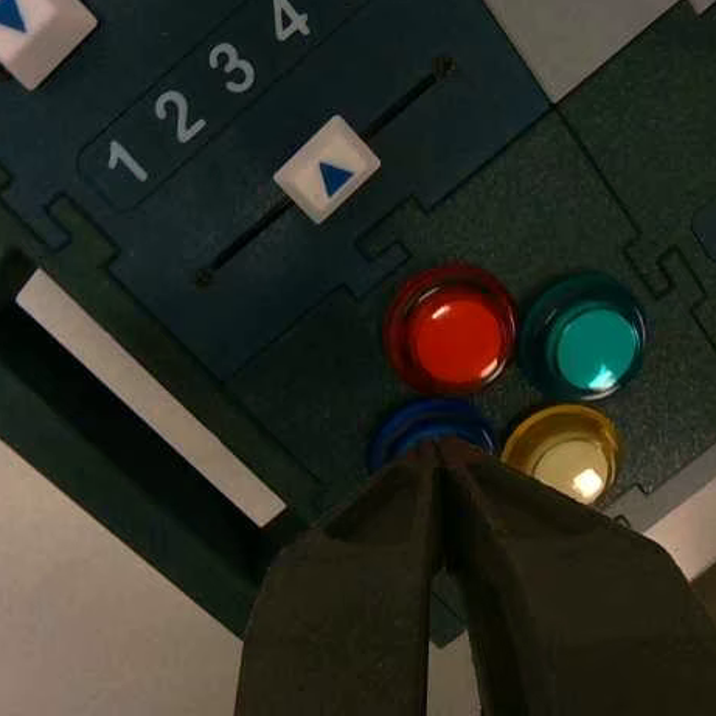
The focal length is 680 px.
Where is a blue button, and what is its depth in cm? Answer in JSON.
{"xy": [407, 424], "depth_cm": 16.3}
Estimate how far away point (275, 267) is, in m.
0.15
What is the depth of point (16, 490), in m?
0.25
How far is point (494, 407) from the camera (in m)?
0.17
